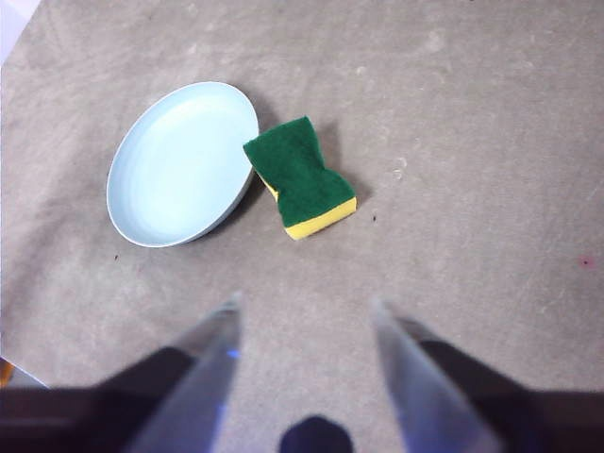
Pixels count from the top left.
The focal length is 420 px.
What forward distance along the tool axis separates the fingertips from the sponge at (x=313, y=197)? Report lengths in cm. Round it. about 25 cm
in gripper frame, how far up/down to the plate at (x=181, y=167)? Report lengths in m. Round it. down by 0.04 m
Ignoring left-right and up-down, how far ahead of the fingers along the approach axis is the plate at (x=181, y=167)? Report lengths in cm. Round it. about 37 cm
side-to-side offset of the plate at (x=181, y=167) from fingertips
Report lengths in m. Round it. left by 0.14 m
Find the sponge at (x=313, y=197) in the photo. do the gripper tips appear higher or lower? lower
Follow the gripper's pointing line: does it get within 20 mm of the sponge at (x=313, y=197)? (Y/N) N
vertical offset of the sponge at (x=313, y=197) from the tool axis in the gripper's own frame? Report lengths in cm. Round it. down by 4 cm
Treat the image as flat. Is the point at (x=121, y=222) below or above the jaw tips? above
